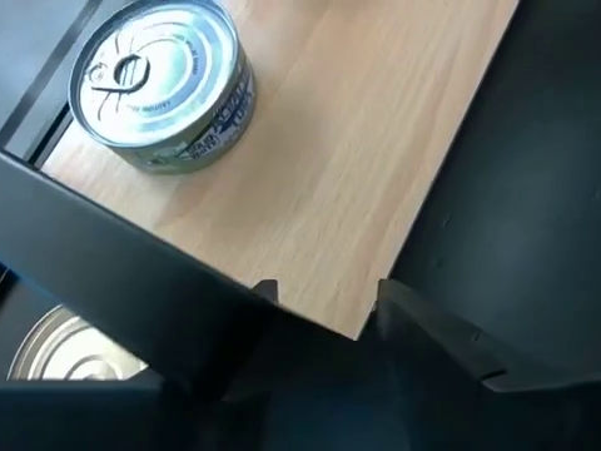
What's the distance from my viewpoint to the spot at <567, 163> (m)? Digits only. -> 0.212
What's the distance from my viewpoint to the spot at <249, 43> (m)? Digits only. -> 0.221
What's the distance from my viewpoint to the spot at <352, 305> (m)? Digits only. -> 0.169
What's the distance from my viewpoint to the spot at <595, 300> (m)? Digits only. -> 0.191
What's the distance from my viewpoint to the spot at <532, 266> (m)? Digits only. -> 0.202
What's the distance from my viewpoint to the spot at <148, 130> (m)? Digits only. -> 0.174
